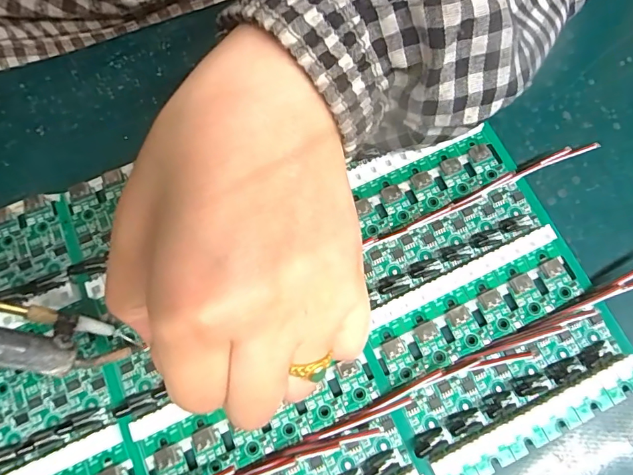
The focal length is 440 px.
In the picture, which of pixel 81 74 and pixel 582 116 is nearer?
pixel 582 116

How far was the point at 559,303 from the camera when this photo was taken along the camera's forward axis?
18.7 centimetres

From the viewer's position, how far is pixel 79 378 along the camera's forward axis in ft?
0.626

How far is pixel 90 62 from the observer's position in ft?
0.780

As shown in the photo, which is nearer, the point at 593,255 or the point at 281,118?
the point at 281,118

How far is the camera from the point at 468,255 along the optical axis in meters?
0.194

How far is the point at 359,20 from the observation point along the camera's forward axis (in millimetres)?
143

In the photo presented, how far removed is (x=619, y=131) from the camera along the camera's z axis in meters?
0.210

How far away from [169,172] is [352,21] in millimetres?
76

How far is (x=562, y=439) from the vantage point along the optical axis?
173mm

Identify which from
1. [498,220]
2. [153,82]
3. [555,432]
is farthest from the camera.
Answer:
[153,82]

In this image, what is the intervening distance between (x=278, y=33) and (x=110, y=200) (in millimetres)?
126

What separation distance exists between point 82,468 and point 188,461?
42mm

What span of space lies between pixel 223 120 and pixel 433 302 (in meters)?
0.118

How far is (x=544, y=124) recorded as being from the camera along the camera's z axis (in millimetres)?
214

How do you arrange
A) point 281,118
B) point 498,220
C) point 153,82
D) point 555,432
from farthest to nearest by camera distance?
point 153,82 > point 498,220 > point 555,432 > point 281,118

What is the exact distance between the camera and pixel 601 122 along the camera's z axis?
212 mm

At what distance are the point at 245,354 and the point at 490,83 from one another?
0.128m

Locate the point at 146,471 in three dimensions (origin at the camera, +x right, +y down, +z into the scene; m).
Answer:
(-0.068, 0.094, 0.180)

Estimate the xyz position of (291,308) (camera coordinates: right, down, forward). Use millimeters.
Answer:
(-8, 22, 136)

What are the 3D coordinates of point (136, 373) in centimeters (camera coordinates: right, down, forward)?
(-7.6, 5.8, 19.1)

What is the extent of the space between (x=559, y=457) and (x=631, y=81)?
0.624 feet
